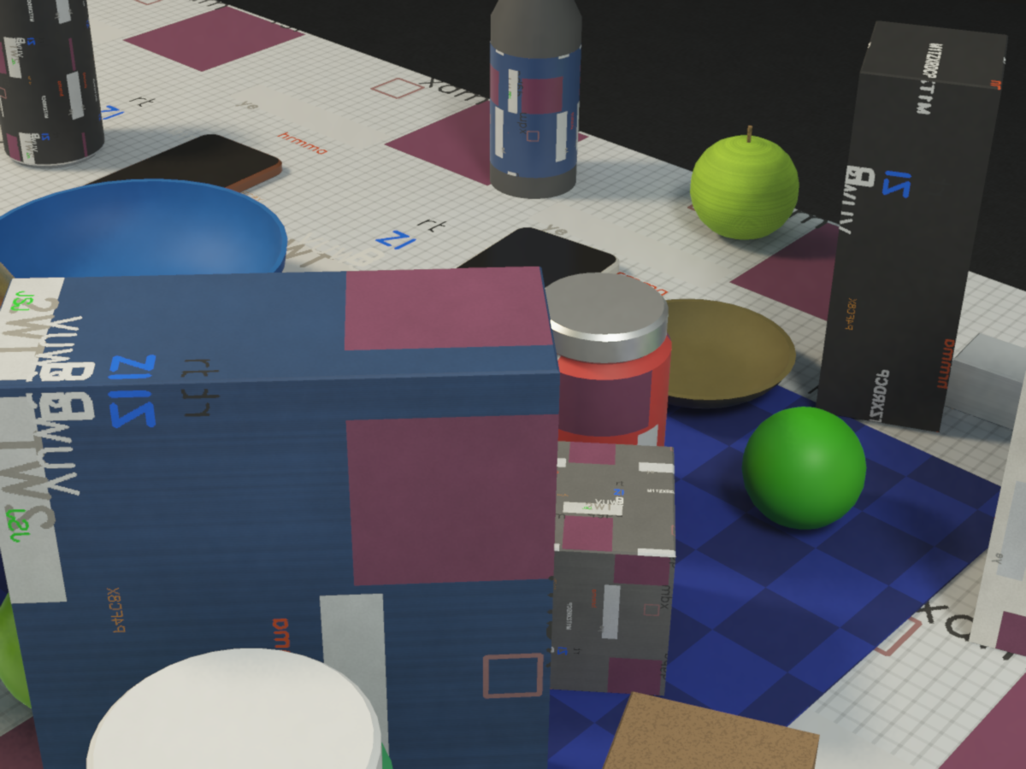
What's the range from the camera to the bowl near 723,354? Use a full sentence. The range from the camera to the bowl near 723,354 is 35.6 in.
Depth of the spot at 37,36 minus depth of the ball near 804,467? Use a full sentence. The spot at 37,36 sits deeper in the scene than the ball near 804,467, by 12.0 in.
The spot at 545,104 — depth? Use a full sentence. The camera is separated from the spot at 545,104 by 40.9 in.
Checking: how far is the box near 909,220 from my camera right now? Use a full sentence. Along the camera's viewing axis, the box near 909,220 is 31.2 in out.
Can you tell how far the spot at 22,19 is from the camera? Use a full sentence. The spot at 22,19 lies at roughly 41.0 in from the camera.
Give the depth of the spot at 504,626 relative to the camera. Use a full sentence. From where the picture was taken, the spot at 504,626 is about 21.0 in away.
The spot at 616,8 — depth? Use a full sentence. The camera is separated from the spot at 616,8 by 126.1 in.
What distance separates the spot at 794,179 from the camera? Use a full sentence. From the lens, the spot at 794,179 is about 39.5 in away.
